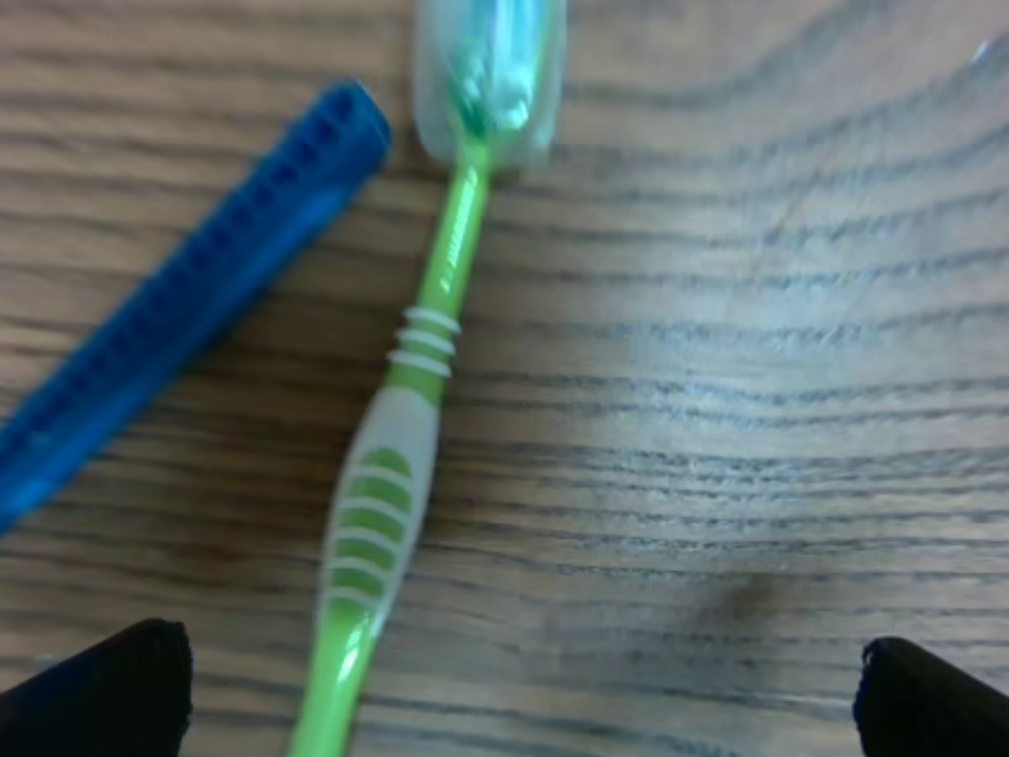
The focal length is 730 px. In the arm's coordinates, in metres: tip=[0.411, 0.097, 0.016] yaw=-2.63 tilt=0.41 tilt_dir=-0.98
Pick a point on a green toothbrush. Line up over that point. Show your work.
Green toothbrush: pixel (389, 481)
Going straight down, the gripper lands at: (521, 602)
Gap right in the picture: about -0.020 m
Gap up in the picture: about 0.022 m
Picture right, in the arm's axes = (cos(yaw), sin(yaw)) = (cos(-2.63), sin(-2.63)) = (-0.872, -0.490)
Picture up, in the arm's axes = (-sin(yaw), cos(yaw)) = (0.490, -0.872)
Move = gap right * picture right + gap up * picture up = -0.020 * (-0.872, -0.490) + 0.022 * (0.490, -0.872) = (0.028, -0.009) m
New position = tip + move = (0.411, 0.097) + (0.028, -0.009) = (0.439, 0.088) m
Length of the move = sqrt(0.028^2 + (-0.009)^2) = 0.029 m
Lined up to begin with (within 0.02 m)? 0.029 >= 0.02, so no
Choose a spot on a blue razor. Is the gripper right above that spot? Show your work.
Blue razor: pixel (140, 362)
Going straight down, the gripper lands at: (521, 602)
Gap right in the picture: about -0.060 m
Gap up in the picture: about 0.040 m
Picture right, in the arm's axes = (cos(yaw), sin(yaw)) = (cos(-2.63), sin(-2.63)) = (-0.872, -0.490)
Picture up, in the arm's axes = (-sin(yaw), cos(yaw)) = (0.490, -0.872)
Move = gap right * picture right + gap up * picture up = -0.060 * (-0.872, -0.490) + 0.040 * (0.490, -0.872) = (0.072, -0.005) m
New position = tip + move = (0.411, 0.097) + (0.072, -0.005) = (0.483, 0.092) m
Length of the move = sqrt(0.072^2 + (-0.005)^2) = 0.072 m
Lined up (within 0.02 m)? 0.072 >= 0.02, so no
